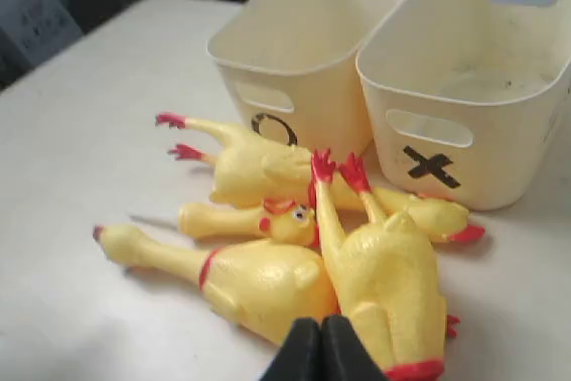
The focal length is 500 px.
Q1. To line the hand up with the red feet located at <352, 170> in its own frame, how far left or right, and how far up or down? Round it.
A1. The sideways and vertical offset from the gripper's axis to the red feet located at <352, 170> is 0.04 m right and 0.05 m down.

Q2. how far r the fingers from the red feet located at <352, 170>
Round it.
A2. The gap from the gripper tips to the red feet located at <352, 170> is around 0.38 m.

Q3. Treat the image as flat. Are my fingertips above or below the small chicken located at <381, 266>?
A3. The fingertips appear below the small chicken located at <381, 266> in the image.

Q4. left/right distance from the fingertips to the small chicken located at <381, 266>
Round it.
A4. Lining my fingers up with the small chicken located at <381, 266> takes a sideways move of 0.05 m right.

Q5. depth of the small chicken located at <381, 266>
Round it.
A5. In this image, the depth of the small chicken located at <381, 266> is roughly 0.37 m.

